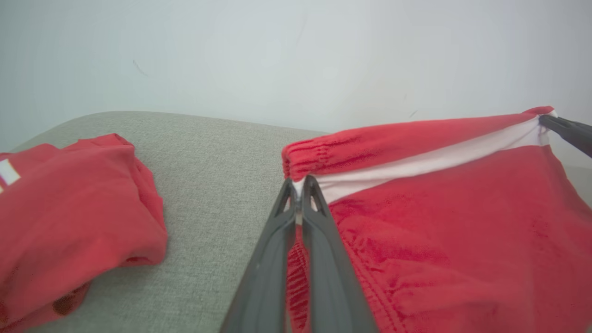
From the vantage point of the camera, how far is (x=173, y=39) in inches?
16.68

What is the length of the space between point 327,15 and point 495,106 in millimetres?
432

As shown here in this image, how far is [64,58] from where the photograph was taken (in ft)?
1.414

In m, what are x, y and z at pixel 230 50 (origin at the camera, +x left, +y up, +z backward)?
(0.133, 0.256, -0.439)

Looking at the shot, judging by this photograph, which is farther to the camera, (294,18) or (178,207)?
(294,18)

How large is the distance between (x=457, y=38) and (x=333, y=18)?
0.811ft

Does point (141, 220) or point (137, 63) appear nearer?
point (141, 220)

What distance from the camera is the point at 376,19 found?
0.409 meters

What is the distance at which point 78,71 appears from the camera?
44.7cm

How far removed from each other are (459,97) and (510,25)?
0.498ft

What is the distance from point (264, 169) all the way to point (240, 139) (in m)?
0.077

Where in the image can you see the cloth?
(453, 222)

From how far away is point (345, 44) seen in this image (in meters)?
0.434

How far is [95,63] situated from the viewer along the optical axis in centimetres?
44.0

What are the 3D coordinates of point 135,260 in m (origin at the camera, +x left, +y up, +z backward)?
(0.100, -0.051, -0.135)

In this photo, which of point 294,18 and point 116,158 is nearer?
point 116,158

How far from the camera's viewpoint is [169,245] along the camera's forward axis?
0.154 metres

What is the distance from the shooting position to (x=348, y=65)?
17.95 inches
